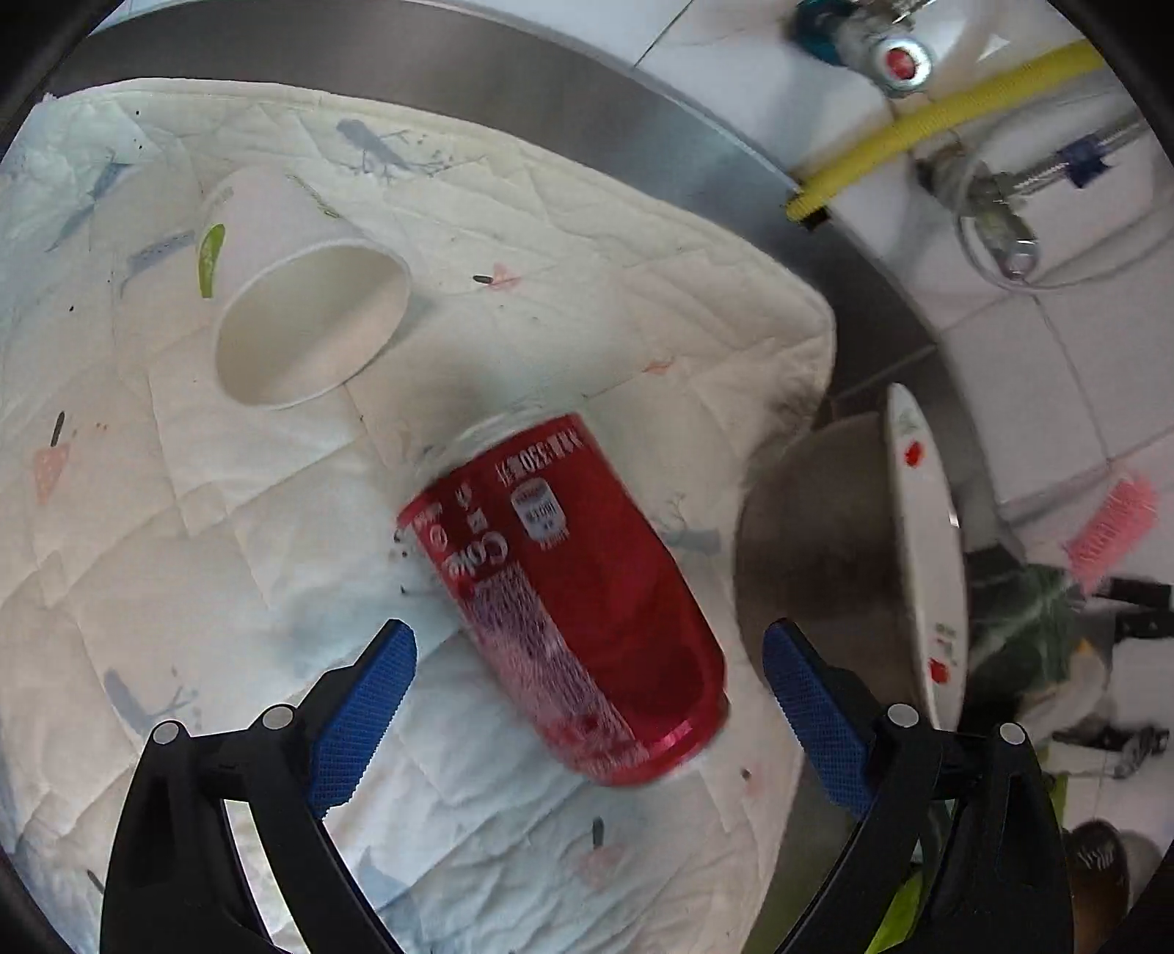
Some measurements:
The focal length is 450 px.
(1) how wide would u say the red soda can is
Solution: About 0.06m, judging by the image.
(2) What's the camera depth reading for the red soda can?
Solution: About 0.11m from the camera.
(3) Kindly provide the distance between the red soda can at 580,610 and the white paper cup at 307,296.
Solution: Looks like 0.12m.
